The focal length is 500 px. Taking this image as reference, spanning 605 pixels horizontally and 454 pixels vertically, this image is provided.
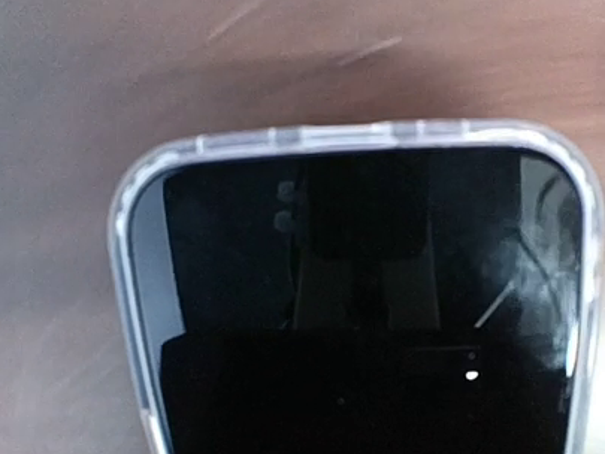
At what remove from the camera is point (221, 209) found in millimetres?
71

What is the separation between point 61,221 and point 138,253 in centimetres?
5.0

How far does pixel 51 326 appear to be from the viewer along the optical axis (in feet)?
0.37

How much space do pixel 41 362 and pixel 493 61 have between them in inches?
5.01

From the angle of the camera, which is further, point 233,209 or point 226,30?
point 226,30

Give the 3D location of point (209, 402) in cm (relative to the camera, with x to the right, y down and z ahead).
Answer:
(-1.4, 2.6, 7.2)

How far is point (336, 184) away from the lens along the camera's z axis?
0.07 meters

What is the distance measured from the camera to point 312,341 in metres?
0.07

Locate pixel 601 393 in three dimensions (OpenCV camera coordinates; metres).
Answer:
(0.068, 0.038, 0.097)

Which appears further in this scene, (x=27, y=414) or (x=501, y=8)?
(x=27, y=414)

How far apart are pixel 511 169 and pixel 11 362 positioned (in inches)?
4.95

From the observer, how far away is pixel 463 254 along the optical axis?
0.07 m

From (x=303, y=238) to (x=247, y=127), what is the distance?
1.63 inches

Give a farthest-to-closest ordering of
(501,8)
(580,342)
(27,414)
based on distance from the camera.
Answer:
1. (27,414)
2. (501,8)
3. (580,342)

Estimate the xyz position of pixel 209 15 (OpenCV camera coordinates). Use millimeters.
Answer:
(-21, -45, 101)

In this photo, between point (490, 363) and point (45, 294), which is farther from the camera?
point (45, 294)

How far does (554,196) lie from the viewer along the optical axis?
0.06 m

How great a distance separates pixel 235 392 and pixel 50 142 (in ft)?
0.25

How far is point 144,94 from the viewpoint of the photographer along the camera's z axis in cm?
10.5

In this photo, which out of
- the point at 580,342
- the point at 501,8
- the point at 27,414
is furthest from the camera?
the point at 27,414

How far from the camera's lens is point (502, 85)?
9.5 cm

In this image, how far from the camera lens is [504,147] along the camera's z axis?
65mm

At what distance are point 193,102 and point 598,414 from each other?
4.55 inches
